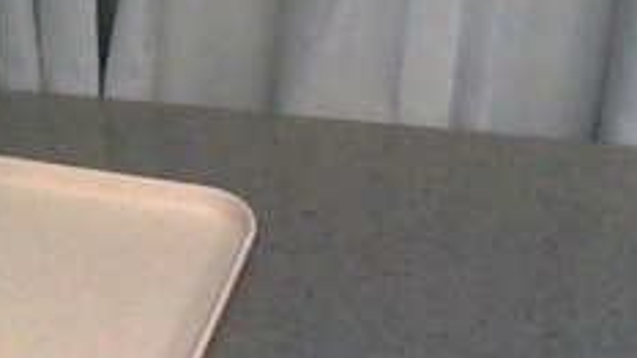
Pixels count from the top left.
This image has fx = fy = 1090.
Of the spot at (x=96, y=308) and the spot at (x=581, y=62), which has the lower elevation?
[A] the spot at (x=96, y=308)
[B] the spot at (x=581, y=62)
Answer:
A
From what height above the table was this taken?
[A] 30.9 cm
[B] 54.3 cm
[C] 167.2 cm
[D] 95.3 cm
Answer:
A
